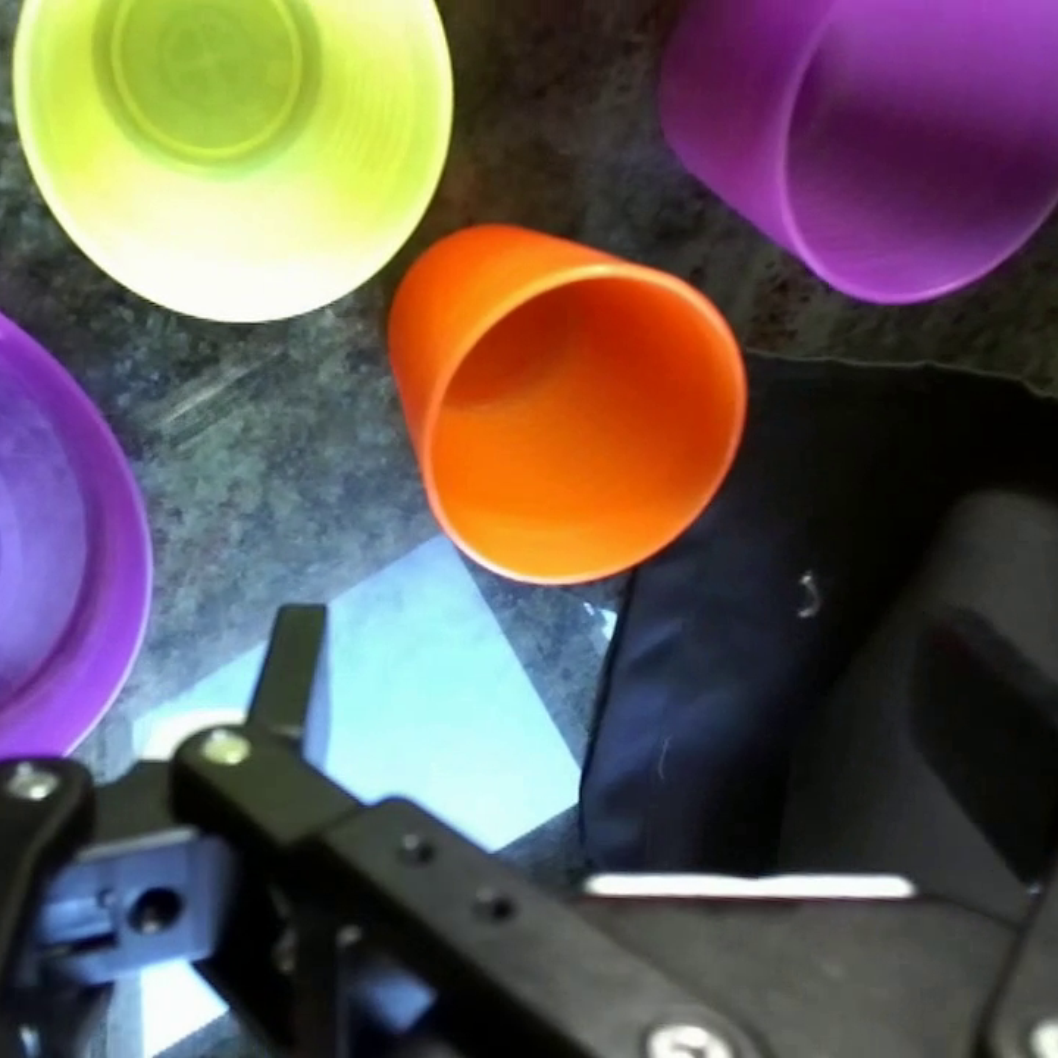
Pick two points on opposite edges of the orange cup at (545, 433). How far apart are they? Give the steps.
Physical size ≈ 7.7 cm
Edge pixels: (498, 573), (607, 253)
Size in the image = √((607 - 498)² + (573 - 253)²) = 338 px
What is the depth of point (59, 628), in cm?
32.3
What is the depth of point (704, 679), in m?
0.396
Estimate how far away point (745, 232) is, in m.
0.319
